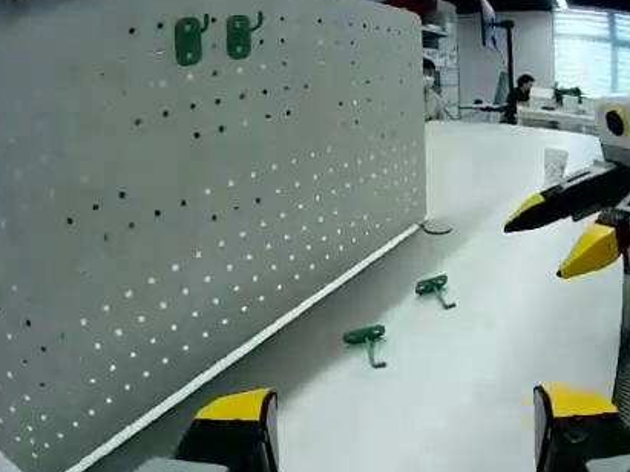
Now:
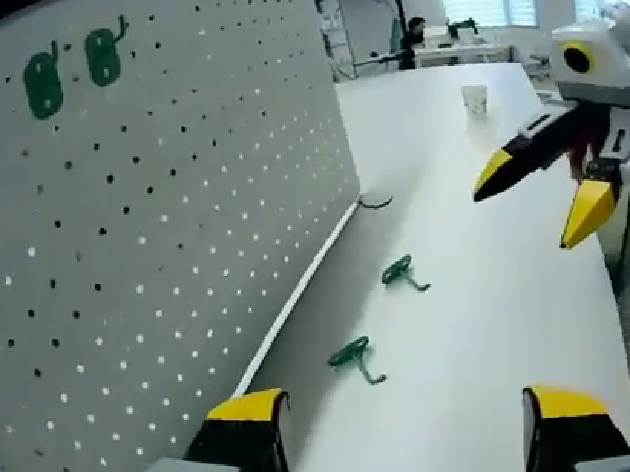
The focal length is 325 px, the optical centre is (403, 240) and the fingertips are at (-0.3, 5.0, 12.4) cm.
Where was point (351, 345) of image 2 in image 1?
[367, 330]
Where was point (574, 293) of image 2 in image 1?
[584, 340]
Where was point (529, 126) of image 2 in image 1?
[569, 179]
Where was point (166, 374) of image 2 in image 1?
[184, 305]
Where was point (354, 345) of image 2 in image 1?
[370, 331]
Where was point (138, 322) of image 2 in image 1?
[179, 254]
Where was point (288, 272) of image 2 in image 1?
[326, 268]
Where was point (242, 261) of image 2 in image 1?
[286, 243]
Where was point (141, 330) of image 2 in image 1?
[178, 261]
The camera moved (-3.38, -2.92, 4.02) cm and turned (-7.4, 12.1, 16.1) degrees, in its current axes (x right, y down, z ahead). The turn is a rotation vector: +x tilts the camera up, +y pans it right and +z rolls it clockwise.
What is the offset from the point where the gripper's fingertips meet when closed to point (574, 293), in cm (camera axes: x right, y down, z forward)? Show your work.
In image 1: (584, 340)
Lens distortion: too large to triangulate
Depth by eye ≈ 29.9 cm
Right of the camera ≈ 17.6 cm
Down from the camera ≈ 5.5 cm
Offset = (right, down, depth) - fingertips = (17.6, 5.5, 29.9) - (-0.3, 5.0, 12.4) = (17.9, 0.5, 17.5) cm
Would closing now pinch that exact spot? no
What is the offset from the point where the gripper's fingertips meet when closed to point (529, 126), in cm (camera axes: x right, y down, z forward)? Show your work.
In image 1: (569, 179)
Lens distortion: too large to triangulate
Depth by eye ≈ 25.3 cm
Right of the camera ≈ 10.9 cm
Down from the camera ≈ -9.9 cm
Offset = (right, down, depth) - fingertips = (10.9, -9.9, 25.3) - (-0.3, 5.0, 12.4) = (11.2, -14.9, 12.9) cm
Would closing now pinch that exact spot? no
